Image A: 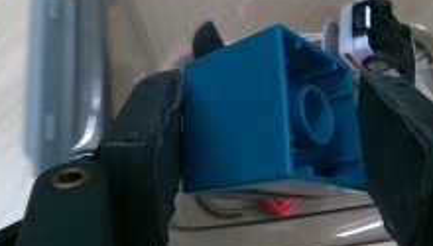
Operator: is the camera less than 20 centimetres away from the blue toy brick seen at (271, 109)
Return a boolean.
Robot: true
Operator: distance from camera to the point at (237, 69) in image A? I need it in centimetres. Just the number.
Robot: 9.5
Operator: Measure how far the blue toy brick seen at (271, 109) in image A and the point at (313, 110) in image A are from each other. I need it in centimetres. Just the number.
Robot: 1.5
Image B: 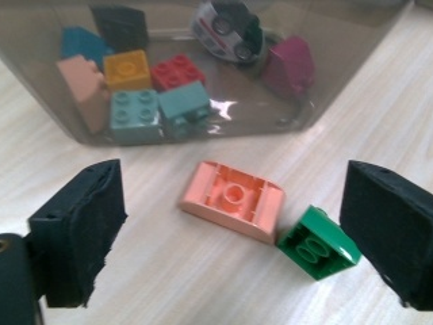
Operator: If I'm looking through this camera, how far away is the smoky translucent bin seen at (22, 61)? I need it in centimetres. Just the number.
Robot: 13.5
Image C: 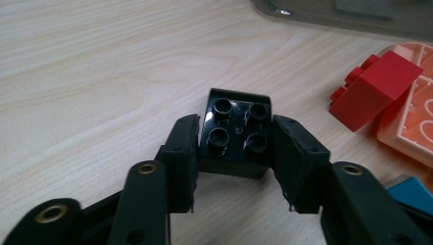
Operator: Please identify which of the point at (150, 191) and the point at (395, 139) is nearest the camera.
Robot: point at (150, 191)
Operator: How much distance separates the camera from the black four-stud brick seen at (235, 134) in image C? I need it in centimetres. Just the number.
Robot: 9.5
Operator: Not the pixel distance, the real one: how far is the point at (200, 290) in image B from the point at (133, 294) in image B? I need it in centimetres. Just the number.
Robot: 3.9
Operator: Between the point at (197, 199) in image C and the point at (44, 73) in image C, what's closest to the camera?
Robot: point at (197, 199) in image C
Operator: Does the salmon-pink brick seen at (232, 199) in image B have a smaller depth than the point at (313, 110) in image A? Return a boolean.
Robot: false
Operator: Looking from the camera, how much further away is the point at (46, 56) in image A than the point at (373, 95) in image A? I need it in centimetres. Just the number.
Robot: 7.1
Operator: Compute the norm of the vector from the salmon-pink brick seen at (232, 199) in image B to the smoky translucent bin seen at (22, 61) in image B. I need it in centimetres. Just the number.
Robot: 13.3
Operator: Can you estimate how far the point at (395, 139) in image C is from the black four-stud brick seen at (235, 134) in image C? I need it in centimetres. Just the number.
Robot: 7.5
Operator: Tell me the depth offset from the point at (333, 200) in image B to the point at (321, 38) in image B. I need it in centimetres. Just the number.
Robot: -6.1
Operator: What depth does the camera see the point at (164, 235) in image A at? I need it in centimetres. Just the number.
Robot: 8.4
